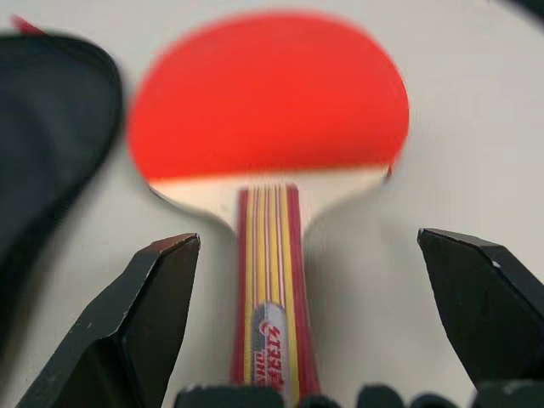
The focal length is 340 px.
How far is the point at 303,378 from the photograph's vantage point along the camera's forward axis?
93 millimetres

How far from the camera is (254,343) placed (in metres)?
0.099

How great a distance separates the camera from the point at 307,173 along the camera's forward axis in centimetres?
13.8

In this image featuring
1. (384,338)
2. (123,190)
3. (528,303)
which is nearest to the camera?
(528,303)

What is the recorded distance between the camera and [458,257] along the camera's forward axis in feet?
0.274

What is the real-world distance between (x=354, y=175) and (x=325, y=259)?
0.118 ft

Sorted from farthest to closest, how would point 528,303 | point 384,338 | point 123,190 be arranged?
point 123,190 > point 384,338 > point 528,303

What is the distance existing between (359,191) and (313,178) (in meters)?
0.019

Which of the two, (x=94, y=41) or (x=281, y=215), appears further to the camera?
(x=94, y=41)

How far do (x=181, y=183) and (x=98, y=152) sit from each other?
6.3cm

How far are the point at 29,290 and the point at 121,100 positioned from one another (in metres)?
0.110

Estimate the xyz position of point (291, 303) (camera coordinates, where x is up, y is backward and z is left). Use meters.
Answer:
(-0.031, -0.105, -0.008)

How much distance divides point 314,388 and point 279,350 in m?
0.014

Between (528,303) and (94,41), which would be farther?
(94,41)

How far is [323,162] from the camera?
139mm

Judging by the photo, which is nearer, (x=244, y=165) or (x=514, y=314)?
(x=514, y=314)

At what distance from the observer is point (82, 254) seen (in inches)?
5.78

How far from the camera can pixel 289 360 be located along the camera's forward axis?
0.095 m

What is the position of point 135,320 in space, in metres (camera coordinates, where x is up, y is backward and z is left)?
(-0.022, -0.062, 0.025)

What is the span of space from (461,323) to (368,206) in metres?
0.072

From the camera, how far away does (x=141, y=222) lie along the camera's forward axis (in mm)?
153

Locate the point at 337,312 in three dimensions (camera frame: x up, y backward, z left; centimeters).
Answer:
(-4.0, -12.3, -2.6)

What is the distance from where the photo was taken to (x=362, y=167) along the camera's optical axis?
136mm
